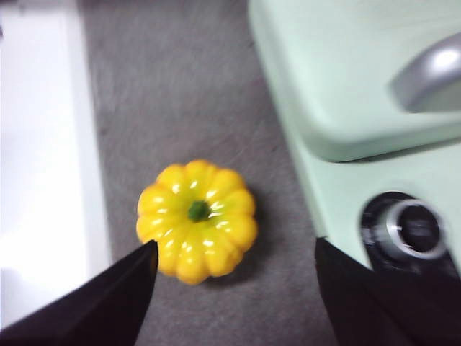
Question: If the hand keeps moving straight where it points, how far until the fingertips are level with the pumpkin in centimetres?
Answer: approximately 7.2cm

Question: if the hand moves 30cm straight ahead, does it still fall short of the white strip
(yes/no)
Answer: no

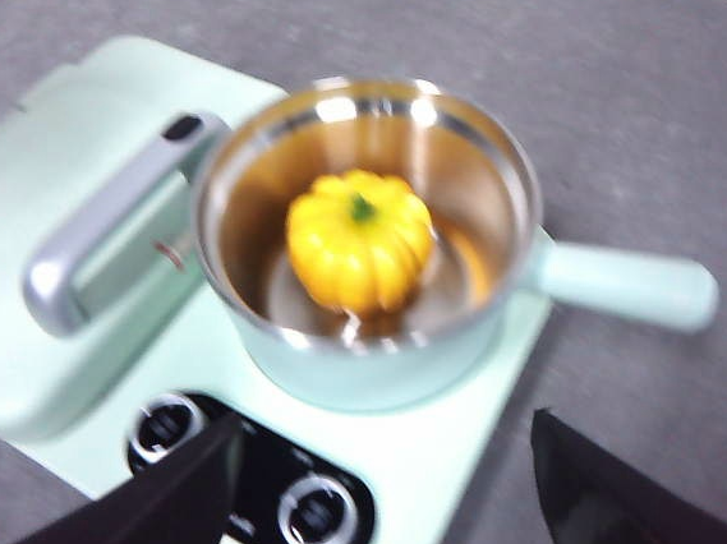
Question: If the hand keeps moving straight where it points, how far until the fingertips are level with the yellow pumpkin in centimetres?
Answer: approximately 17.6cm

Question: if the hand moves 5cm straight ahead, does it still fall short of the small steamer
(yes/no)
Answer: yes

